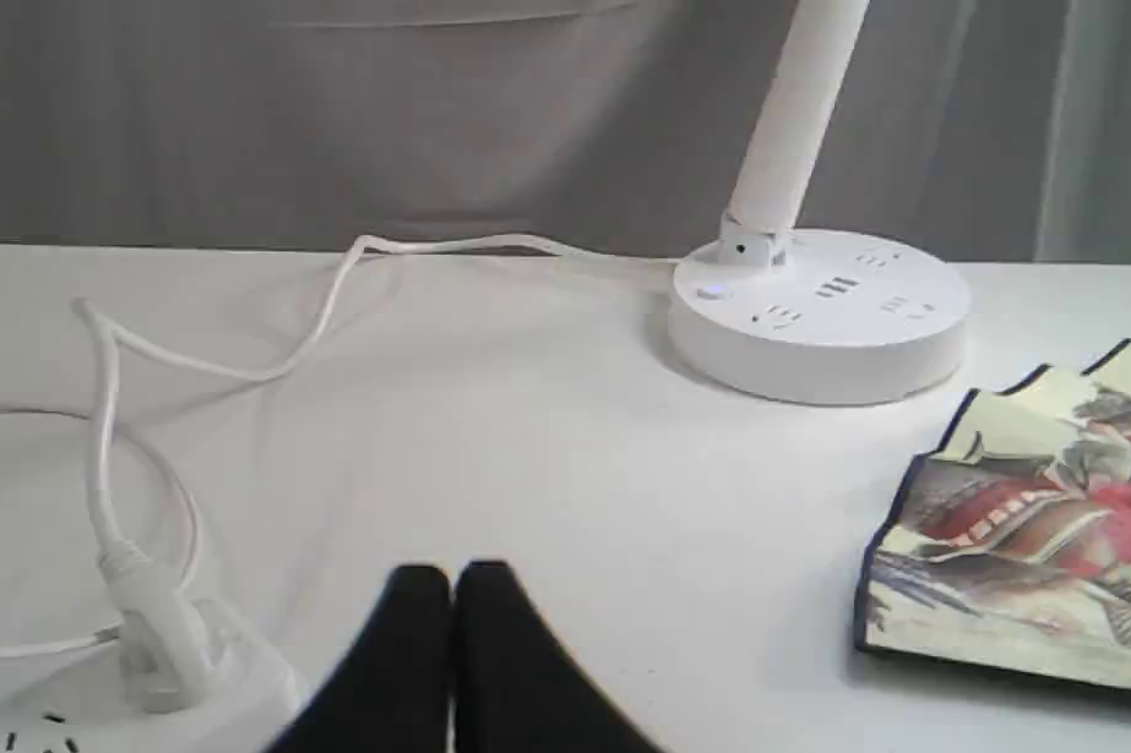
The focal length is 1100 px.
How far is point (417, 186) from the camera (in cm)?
131.3
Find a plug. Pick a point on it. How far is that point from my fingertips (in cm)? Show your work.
Where the fingertips would meet: pixel (455, 643), depth ≈ 12.2 cm
Plug: pixel (172, 653), depth ≈ 33.5 cm
Ahead = object depth − fingertip depth = 33.5 − 12.2 = 21.3 cm
Right of the fingertips ≈ -8.3 cm
Down from the fingertips ≈ 5.4 cm
Distance = √(ahead² + right² + down²) = √(21.3² + (-8.3)² + 5.4²) = 23.5 cm
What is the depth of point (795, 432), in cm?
50.6
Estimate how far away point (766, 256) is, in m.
0.572
